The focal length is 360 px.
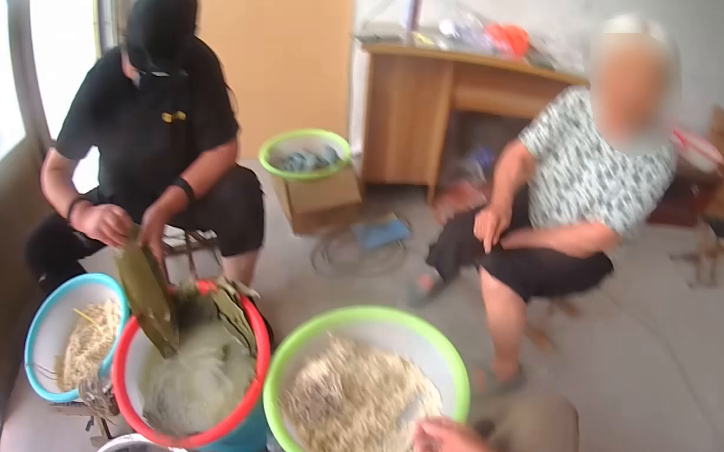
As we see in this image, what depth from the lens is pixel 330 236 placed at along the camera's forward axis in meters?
1.413

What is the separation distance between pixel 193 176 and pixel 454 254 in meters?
0.705

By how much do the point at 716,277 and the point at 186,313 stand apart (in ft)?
7.909

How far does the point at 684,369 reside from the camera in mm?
931

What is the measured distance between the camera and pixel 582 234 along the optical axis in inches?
29.44

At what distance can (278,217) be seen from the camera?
1412mm

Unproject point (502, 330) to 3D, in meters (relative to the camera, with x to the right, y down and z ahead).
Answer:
(0.343, 0.253, 0.815)

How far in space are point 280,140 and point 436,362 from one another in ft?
4.094

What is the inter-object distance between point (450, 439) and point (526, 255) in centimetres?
55.6

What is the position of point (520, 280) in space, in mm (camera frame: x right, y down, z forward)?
(385, 129, 819)

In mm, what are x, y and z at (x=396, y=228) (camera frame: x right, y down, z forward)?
(145, 9, 1513)

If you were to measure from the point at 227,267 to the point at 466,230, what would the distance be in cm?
67.1

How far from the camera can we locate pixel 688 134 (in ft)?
3.940

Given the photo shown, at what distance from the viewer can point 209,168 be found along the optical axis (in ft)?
2.776

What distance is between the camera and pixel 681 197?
1.816m

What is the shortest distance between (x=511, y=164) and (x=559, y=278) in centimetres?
32.1

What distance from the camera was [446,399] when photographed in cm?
63.4

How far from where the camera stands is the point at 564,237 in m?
0.779
